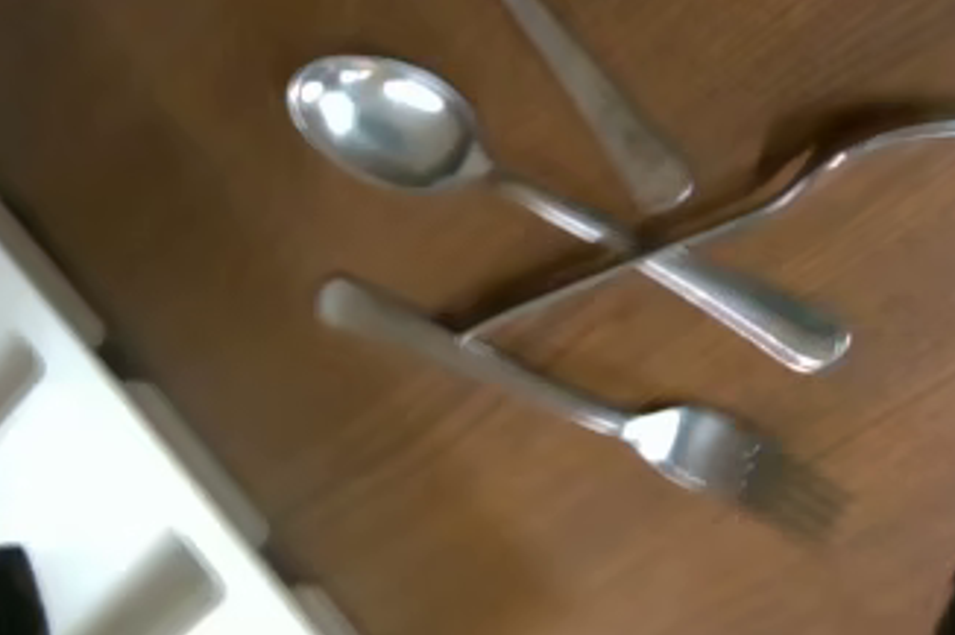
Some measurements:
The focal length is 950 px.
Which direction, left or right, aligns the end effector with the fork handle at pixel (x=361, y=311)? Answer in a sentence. To reach the fork handle at pixel (x=361, y=311), the hand has to go left.
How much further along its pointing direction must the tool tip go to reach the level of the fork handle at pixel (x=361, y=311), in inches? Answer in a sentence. For the fingertips to be even with the fork handle at pixel (x=361, y=311), the arm must advance 9.2 inches.
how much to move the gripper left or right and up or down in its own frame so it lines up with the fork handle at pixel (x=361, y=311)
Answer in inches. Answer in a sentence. It's 1.9 inches left and 3.6 inches down in the gripper's frame.
